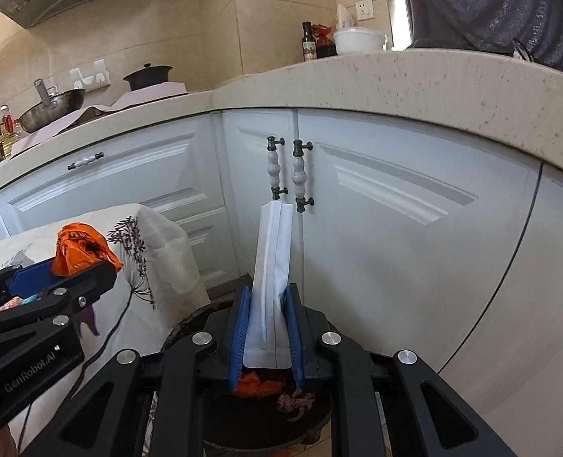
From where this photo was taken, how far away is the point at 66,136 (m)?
The depth is 0.44 metres.
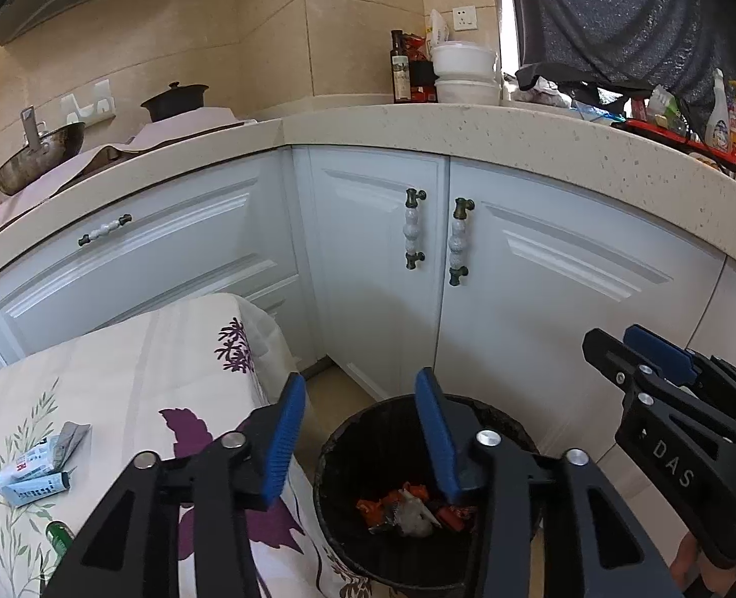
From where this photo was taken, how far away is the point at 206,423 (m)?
The depth is 0.18 metres.
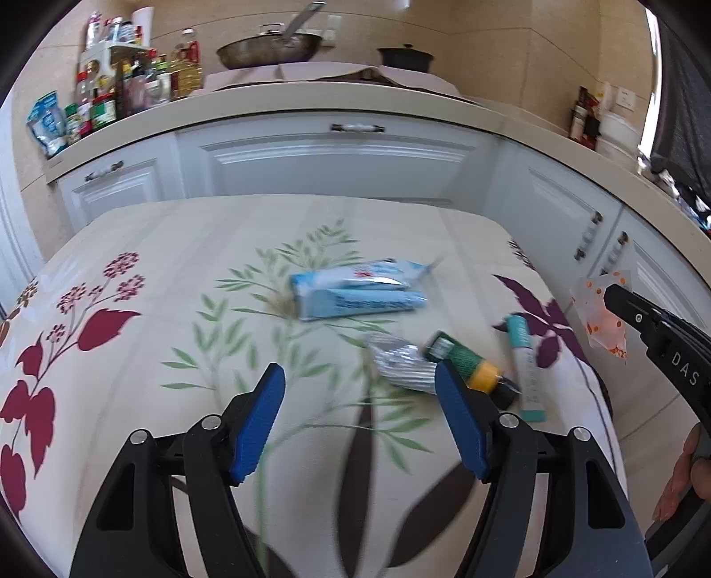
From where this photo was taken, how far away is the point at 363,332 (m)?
The depth is 0.20 metres.
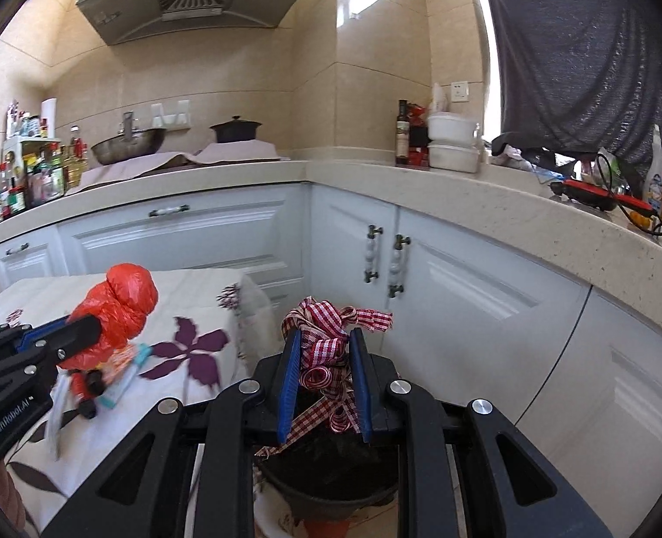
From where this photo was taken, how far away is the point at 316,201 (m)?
The depth is 0.77 metres.
